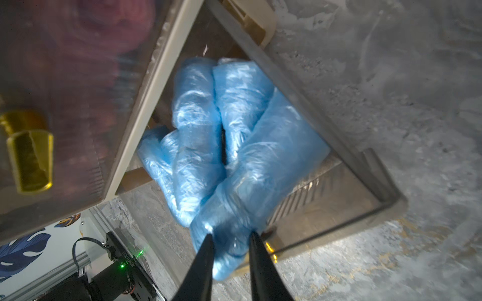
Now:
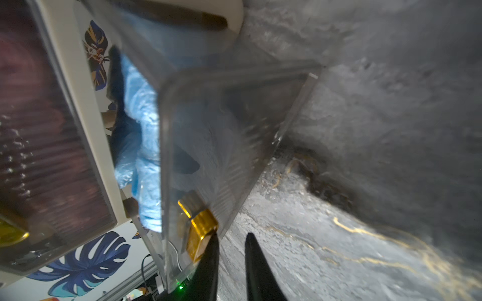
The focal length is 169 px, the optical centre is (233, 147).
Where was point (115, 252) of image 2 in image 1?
[27, 244]
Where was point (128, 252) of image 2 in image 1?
[46, 244]
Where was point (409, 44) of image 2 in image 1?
[312, 48]
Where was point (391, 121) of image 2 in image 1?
[304, 86]
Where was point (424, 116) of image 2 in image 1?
[316, 83]
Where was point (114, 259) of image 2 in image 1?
[24, 253]
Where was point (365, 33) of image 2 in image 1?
[296, 39]
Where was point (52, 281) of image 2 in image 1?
out of view
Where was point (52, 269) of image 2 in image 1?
out of view
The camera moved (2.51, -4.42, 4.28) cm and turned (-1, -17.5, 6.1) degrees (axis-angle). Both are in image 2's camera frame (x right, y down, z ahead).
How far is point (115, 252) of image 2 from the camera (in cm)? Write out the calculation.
In image 1: (27, 244)
Lens distortion: small, but non-square pixels can throw off triangulation
Estimated depth ≈ 57.0 cm
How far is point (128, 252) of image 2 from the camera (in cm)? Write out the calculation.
In image 1: (46, 244)
Lens distortion: small, but non-square pixels can throw off triangulation
Estimated depth ≈ 60.3 cm
